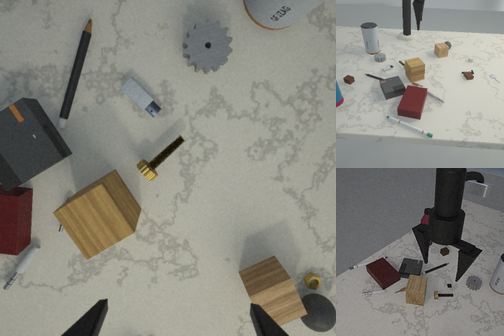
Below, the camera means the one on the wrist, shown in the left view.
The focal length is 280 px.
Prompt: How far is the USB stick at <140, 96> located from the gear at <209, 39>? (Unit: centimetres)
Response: Roughly 8.5 centimetres

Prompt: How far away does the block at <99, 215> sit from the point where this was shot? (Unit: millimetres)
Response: Roughly 253 millimetres

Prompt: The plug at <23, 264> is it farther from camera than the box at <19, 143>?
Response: Yes

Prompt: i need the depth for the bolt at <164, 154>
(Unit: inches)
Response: Roughly 11.5 inches

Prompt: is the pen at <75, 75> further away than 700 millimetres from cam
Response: No

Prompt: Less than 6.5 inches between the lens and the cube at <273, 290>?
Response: No

